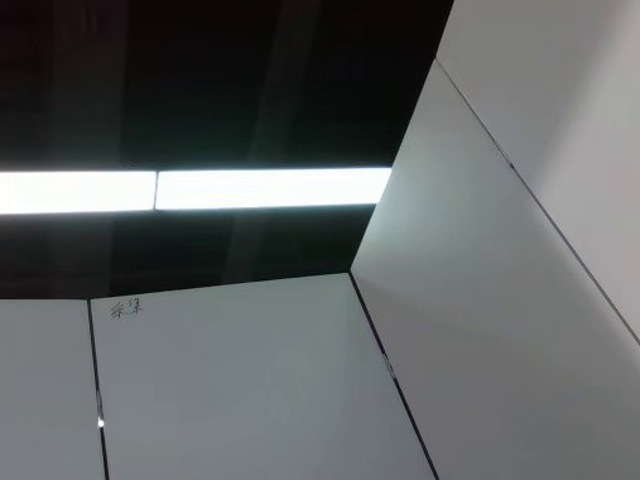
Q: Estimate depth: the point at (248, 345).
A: Its depth is about 108.2 centimeters.
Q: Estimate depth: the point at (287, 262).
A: Its depth is about 353.1 centimeters.
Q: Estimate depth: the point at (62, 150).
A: Its depth is about 296.6 centimeters.
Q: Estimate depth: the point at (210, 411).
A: Its depth is about 99.8 centimeters.
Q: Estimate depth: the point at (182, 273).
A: Its depth is about 346.2 centimeters.
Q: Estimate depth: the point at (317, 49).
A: Its depth is about 285.9 centimeters.
